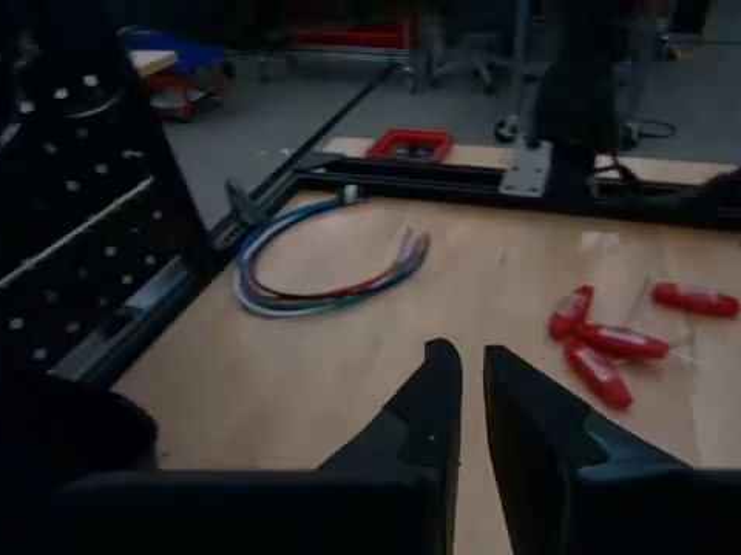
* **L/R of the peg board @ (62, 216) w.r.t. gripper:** Left
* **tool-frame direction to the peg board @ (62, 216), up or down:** Down
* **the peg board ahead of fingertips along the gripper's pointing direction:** 0.29 meters
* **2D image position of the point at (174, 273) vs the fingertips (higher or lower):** Higher
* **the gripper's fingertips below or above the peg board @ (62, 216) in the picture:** Below
